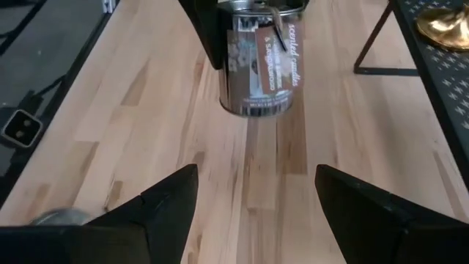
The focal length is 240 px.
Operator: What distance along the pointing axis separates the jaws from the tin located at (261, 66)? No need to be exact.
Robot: Approx. 4 in.
